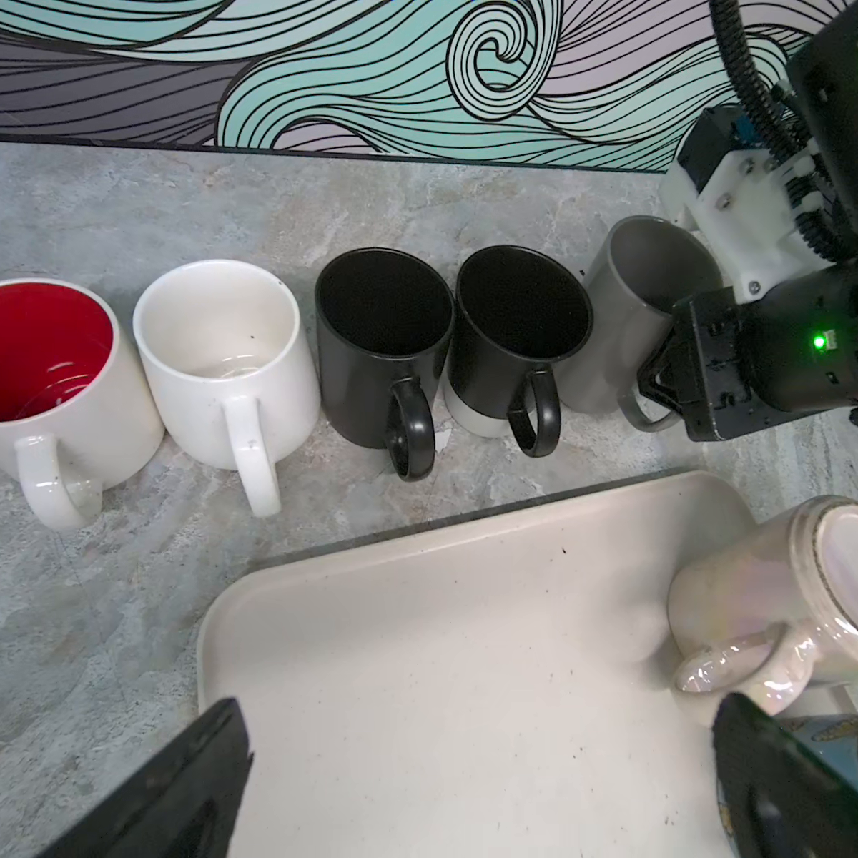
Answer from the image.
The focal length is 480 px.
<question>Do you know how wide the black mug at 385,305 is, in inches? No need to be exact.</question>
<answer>About 3 in</answer>
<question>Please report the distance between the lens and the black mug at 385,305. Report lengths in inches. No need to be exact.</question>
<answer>About 13 in</answer>
